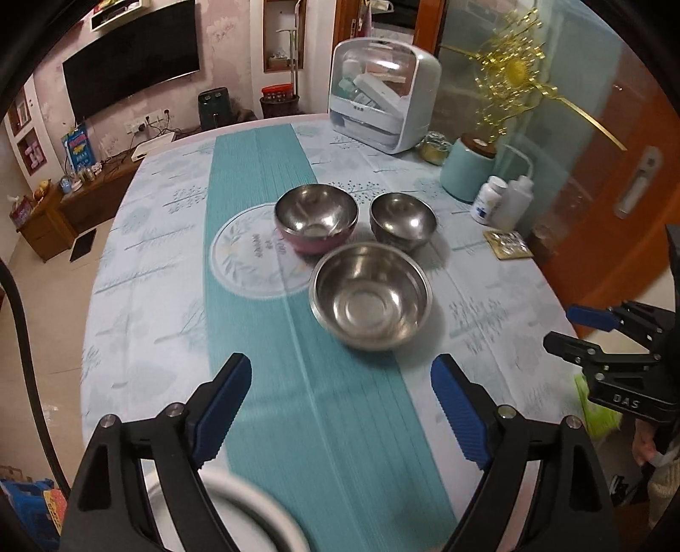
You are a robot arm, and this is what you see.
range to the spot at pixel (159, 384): 26.5 cm
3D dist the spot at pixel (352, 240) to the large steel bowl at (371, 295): 10.8 cm
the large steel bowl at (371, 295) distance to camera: 36.1 cm
